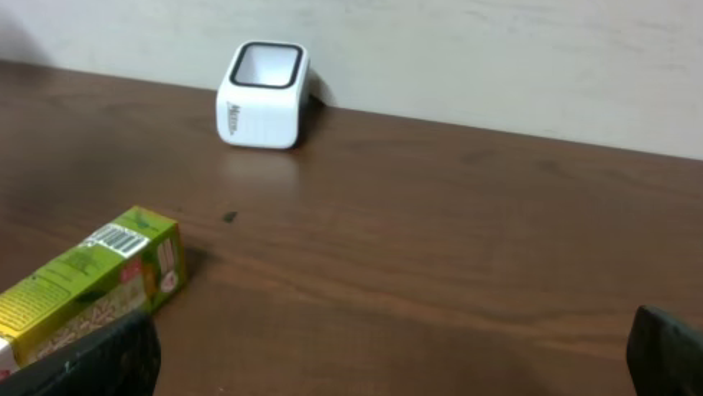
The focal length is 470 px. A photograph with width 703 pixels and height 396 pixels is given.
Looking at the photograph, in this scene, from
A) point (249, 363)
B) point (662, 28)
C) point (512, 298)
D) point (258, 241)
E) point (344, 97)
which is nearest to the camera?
point (249, 363)

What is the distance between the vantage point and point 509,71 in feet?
1.782

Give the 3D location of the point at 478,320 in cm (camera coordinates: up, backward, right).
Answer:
(-8.4, -31.8, 8.7)

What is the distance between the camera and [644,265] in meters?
0.367

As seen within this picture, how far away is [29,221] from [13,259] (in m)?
0.049

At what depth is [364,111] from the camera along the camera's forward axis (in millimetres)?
615

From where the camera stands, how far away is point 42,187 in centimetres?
43.9

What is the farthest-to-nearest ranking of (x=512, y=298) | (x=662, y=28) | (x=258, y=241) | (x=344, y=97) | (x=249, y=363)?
(x=344, y=97), (x=662, y=28), (x=258, y=241), (x=512, y=298), (x=249, y=363)

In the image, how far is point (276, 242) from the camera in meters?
0.384

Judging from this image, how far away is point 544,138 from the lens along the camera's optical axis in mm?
566

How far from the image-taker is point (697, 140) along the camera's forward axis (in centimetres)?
52.5

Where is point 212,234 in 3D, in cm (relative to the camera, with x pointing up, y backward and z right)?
(-2.9, -39.1, -11.2)

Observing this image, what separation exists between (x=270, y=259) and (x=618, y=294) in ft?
0.872

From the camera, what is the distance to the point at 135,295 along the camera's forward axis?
293 millimetres

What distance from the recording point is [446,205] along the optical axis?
1.427 feet

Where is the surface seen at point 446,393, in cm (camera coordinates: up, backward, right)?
(-11.3, -27.1, 5.6)

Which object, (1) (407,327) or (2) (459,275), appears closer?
(1) (407,327)

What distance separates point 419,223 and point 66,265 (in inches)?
10.16

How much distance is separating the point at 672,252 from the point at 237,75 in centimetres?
45.9

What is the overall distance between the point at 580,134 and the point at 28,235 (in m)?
0.576

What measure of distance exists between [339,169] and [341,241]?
0.391 ft

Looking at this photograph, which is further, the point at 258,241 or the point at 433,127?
the point at 433,127
